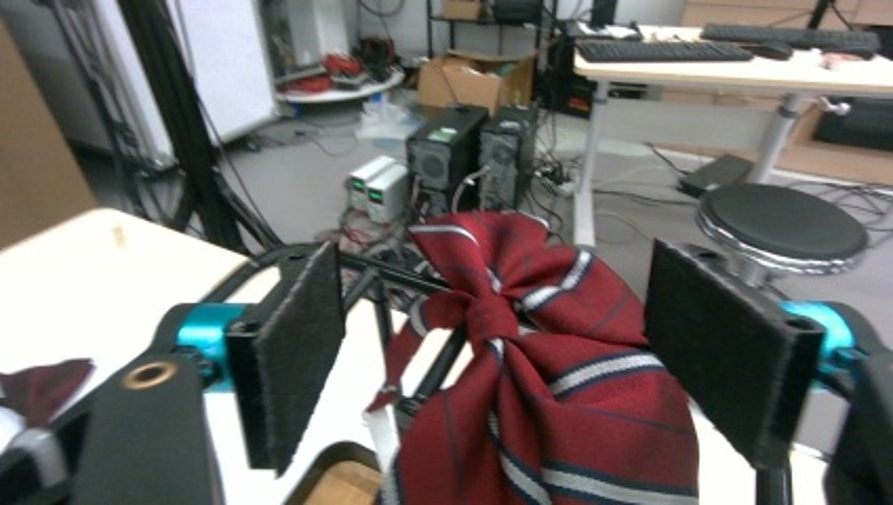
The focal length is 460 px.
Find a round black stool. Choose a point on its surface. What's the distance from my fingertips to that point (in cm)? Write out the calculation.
Where the fingertips would meet: at (483, 278), depth ≈ 11.2 cm
Round black stool: at (786, 230), depth ≈ 93.1 cm
Forward = object depth - fingertip depth = 93.1 - 11.2 = 81.9 cm
Right of the fingertips ≈ 68.8 cm
Down from the fingertips ≈ -5.0 cm
Total distance = √(forward² + right² + down²) = √(81.9² + 68.8² + (-5.0)²) = 107.1 cm
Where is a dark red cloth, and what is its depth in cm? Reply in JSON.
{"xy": [559, 426], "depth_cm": 11.1}
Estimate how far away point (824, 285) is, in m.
1.409
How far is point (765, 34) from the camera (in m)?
1.301
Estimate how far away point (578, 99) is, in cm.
253.8
